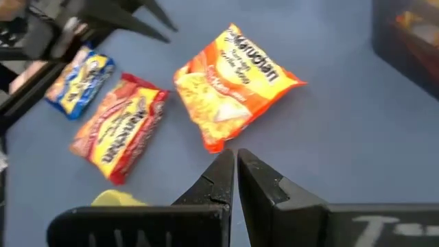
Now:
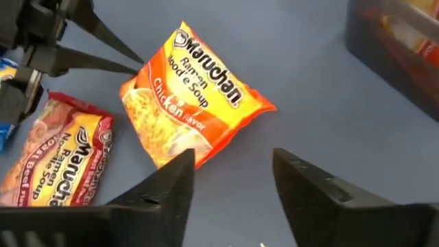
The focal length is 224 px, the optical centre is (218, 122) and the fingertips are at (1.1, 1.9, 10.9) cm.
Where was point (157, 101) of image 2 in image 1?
[207, 81]
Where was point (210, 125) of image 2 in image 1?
[251, 98]
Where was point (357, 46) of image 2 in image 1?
[383, 50]
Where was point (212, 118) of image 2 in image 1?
[252, 93]
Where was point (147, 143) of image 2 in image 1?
[195, 114]
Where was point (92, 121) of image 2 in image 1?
[152, 93]
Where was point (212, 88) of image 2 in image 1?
[254, 70]
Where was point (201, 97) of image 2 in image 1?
[244, 77]
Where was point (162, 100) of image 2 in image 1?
[211, 80]
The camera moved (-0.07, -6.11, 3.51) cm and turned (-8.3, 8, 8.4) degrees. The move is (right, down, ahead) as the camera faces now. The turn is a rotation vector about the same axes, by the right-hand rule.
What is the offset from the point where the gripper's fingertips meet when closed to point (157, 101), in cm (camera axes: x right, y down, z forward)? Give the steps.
Match in image 1: (207, 81)
Lens distortion: small
Corrected for the turn = (207, 81) rotated by (8.3, -8, -8.4) degrees = (166, 50)
Shift in y = 50 - 101 = -51 px
Pixels from centre = 50 - 122 = -72 px
Depth = (focal length * move down - pixels from centre * move ahead) / shift = (224 * (-6.11) - (-72) * 3.51) / (-51) = (-1368.64 - (-252.72)) / (-51) = -1115.92 / (-51) = 21.9 cm
Right of the camera = (x - centre x) * depth / focal length = (157 - 218) * 21.9 / 224 = -6.0 cm
Down from the camera = (y - centre y) * depth / focal length = (101 - 122) * 21.9 / 224 = -2.1 cm
From the fingertips = (right, down, depth) - fingertips = (-6.0, -2.1, 21.9) - (1.1, 1.9, 10.9) = (-7.1, -4.0, 11.0) cm
Between the fingers? no
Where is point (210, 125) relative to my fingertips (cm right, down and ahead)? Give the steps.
Match in image 1: (251, 98)
Lens distortion: small
Corrected for the turn = (251, 98) rotated by (8.3, -8, -8.4) degrees = (214, 62)
Shift in y = 62 - 125 = -63 px
Pixels from centre = 62 - 122 = -60 px
Depth = (focal length * move down - pixels from centre * move ahead) / shift = (224 * (-6.11) - (-60) * 3.51) / (-63) = (-1368.64 - (-210.6)) / (-63) = -1158.04 / (-63) = 18.4 cm
Right of the camera = (x - centre x) * depth / focal length = (210 - 218) * 18.4 / 224 = -0.7 cm
Down from the camera = (y - centre y) * depth / focal length = (125 - 122) * 18.4 / 224 = 0.2 cm
From the fingertips = (right, down, depth) - fingertips = (-0.7, 0.2, 18.4) - (1.1, 1.9, 10.9) = (-1.8, -1.7, 7.5) cm
Between the fingers? no
